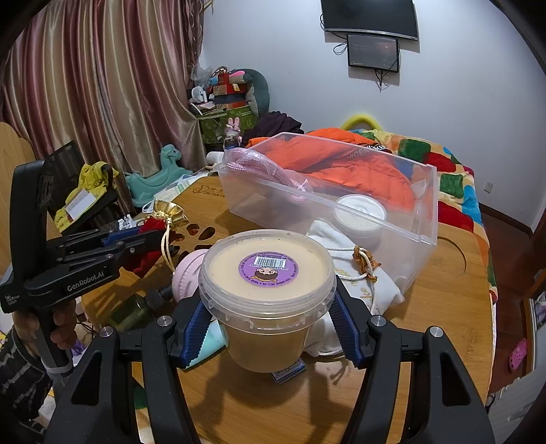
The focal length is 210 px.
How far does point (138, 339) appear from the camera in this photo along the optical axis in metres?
0.065

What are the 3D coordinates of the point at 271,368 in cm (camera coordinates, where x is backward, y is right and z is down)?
(-10.3, 0.1, 8.2)

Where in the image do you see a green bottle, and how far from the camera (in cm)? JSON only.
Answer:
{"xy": [132, 307], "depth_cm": 16.0}

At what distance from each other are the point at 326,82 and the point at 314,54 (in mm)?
275

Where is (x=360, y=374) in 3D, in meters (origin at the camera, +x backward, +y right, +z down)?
(-0.128, 0.074, 0.120)

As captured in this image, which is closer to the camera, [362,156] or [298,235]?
[298,235]

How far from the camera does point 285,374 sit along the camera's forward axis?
0.432 ft

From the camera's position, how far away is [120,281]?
0.225 m

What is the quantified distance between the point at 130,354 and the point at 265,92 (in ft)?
6.549

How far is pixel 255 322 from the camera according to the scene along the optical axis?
7.7 cm

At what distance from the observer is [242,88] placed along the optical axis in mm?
1568

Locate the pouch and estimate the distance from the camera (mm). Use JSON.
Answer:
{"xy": [167, 210], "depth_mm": 203}

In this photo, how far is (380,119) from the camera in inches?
53.90

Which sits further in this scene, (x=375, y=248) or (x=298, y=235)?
(x=375, y=248)

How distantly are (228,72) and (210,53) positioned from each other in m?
0.449

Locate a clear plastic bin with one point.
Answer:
[423,218]

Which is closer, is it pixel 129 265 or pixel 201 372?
pixel 201 372

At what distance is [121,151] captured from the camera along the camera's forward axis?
1327mm

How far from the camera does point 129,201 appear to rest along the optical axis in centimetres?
147.4

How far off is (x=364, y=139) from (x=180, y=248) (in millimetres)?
447
